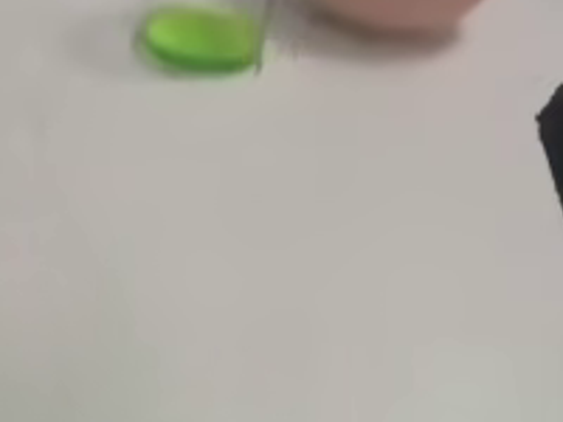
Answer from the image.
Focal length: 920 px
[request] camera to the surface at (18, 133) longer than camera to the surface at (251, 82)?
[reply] no
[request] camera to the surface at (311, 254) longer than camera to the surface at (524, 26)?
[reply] no
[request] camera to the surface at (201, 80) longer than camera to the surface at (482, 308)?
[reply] yes
